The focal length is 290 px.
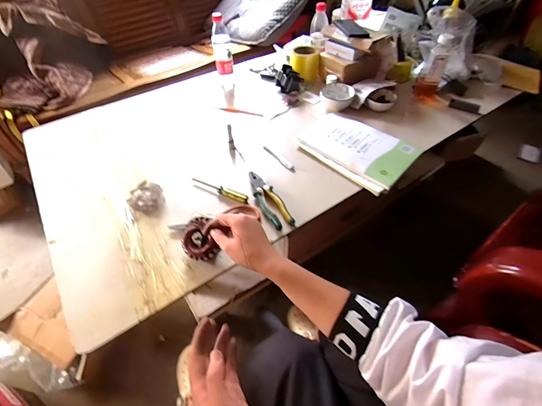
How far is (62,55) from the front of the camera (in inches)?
53.40

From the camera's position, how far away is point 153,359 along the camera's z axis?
90.1cm

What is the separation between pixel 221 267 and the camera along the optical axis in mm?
603

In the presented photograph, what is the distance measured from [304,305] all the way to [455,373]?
0.191 m

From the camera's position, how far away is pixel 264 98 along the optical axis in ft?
3.399

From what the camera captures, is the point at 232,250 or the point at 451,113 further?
the point at 451,113

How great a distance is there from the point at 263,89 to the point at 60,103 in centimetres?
87.7

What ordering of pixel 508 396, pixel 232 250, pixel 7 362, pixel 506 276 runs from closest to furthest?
pixel 508 396
pixel 232 250
pixel 506 276
pixel 7 362

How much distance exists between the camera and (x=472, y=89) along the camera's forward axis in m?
1.011

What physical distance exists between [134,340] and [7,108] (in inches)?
41.30

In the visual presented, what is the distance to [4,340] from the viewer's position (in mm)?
853

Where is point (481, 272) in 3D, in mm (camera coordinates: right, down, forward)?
(389, 129, 542)

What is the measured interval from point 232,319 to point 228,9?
1.735 meters

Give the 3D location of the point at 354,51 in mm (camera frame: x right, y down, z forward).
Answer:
(275, -499, 961)

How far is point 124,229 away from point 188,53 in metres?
1.321

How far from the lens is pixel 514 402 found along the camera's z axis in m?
0.244

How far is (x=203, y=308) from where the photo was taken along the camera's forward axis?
891mm

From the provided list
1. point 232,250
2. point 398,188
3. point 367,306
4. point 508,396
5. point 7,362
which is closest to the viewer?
point 508,396

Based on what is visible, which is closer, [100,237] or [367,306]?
[367,306]

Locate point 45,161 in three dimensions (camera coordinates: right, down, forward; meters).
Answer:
(-0.621, -0.116, 0.807)

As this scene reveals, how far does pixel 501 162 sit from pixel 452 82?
66.3 centimetres

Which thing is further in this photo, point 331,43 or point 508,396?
point 331,43

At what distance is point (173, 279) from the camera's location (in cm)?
58.7
